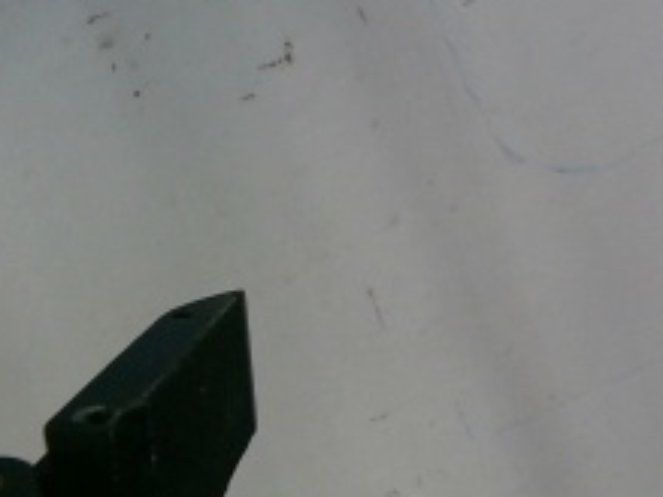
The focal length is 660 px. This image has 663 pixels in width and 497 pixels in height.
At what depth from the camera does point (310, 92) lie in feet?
0.816

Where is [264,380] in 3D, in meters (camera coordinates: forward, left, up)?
(0.241, 0.023, -0.048)

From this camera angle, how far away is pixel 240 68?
254 millimetres

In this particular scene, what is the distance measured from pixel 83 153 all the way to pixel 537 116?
16.7 centimetres

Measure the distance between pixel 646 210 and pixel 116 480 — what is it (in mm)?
209

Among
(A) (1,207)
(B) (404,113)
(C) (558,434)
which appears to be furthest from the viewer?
(A) (1,207)

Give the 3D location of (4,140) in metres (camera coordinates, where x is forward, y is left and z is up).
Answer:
(0.266, 0.119, 0.039)

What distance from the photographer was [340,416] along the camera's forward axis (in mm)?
235

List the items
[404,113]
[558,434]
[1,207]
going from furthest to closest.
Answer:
1. [1,207]
2. [404,113]
3. [558,434]

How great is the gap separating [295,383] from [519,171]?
111 millimetres

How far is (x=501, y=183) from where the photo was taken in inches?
9.21

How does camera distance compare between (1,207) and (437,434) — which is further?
(1,207)

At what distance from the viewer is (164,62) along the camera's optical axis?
0.259 meters

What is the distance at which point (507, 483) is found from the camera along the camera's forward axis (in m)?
0.223

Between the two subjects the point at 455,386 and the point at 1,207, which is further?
the point at 1,207

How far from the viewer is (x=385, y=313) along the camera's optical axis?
9.29 inches

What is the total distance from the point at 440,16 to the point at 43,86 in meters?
0.149

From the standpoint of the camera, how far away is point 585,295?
22.5 centimetres

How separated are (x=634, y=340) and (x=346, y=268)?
0.349 ft

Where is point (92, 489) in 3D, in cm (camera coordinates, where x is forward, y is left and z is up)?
(6.9, 2.4, -2.5)

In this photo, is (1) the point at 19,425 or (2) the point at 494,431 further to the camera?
(1) the point at 19,425

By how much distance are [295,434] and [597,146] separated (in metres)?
0.151

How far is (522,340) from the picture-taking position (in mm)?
227
